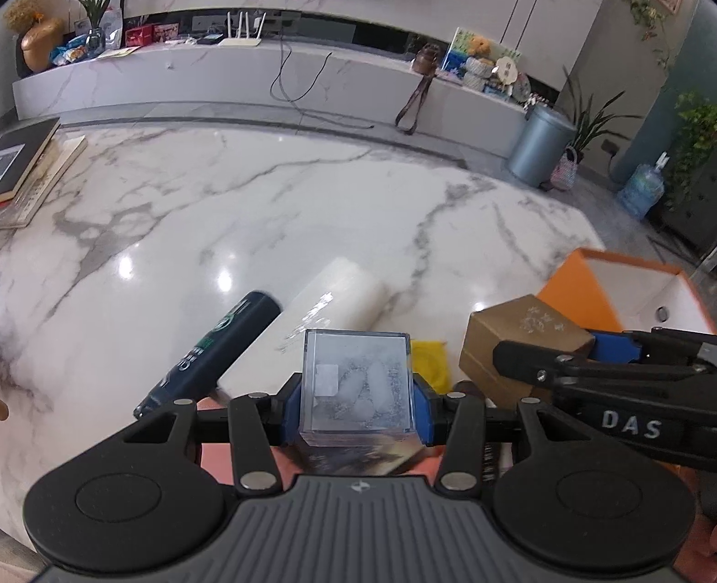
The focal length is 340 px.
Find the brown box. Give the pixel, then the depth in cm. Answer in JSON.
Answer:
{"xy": [493, 326], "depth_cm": 17.8}

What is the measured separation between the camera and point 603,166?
1924mm

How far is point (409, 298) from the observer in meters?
0.331

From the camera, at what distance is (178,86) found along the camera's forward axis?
1.314 metres

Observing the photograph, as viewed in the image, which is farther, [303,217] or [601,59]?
[601,59]

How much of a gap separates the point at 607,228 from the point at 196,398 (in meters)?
2.121

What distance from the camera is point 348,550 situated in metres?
0.043

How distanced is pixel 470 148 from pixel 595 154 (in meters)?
1.133

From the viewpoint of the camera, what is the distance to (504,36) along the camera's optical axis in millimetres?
1337

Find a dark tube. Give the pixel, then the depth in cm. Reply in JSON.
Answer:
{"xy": [221, 347], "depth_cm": 22.0}

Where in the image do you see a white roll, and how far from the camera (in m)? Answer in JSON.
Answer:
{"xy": [331, 301], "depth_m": 0.270}

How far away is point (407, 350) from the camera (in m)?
0.142

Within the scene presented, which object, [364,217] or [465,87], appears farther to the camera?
[465,87]

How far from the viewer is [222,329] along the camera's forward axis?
0.230 metres

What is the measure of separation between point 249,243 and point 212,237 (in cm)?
4.0

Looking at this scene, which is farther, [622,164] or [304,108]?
[622,164]

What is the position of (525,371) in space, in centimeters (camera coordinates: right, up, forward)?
(8.0, -3.8, 14.7)

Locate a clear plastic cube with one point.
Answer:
(356,384)

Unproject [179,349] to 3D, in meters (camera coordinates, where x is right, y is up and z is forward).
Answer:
(-0.143, -0.046, 0.244)

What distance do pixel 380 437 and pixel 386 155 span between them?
0.471 meters

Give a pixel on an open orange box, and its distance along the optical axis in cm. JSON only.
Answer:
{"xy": [578, 287], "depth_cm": 25.3}

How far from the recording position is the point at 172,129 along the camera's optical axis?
452 millimetres
